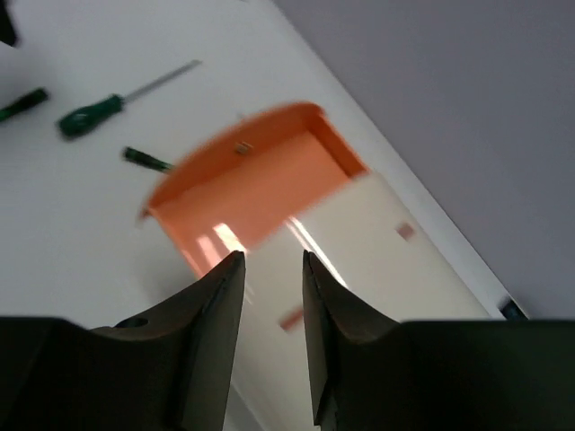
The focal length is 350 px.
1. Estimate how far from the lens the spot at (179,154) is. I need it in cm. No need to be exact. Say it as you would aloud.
fifty-three centimetres
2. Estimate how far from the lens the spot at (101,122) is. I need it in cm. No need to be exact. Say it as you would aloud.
fifty-two centimetres
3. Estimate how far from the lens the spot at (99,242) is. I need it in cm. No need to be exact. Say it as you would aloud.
forty-six centimetres
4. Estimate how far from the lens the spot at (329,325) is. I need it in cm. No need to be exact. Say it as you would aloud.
eight centimetres
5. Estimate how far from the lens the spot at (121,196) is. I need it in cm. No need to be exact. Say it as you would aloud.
forty-nine centimetres
